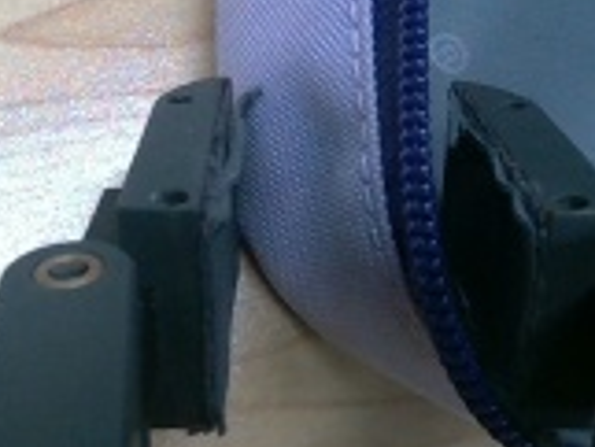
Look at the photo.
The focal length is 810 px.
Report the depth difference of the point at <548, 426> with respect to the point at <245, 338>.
-26mm

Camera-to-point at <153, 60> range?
113mm

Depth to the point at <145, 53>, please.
113mm

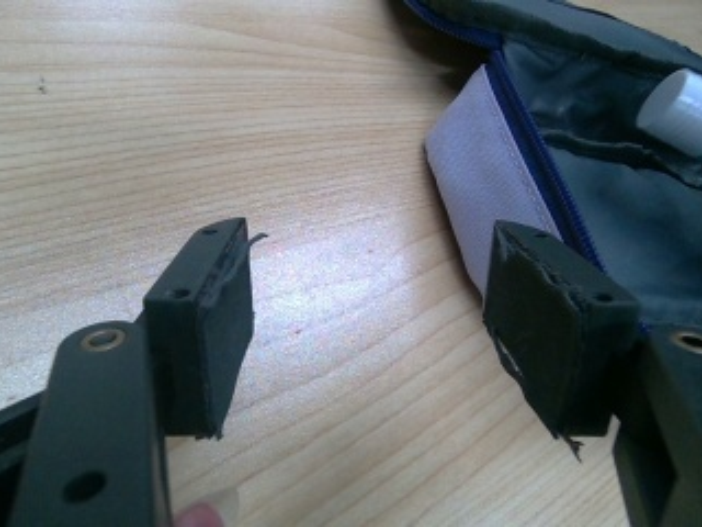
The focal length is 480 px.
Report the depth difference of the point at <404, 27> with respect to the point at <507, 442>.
84mm

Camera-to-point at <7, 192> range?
120mm

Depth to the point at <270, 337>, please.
131mm

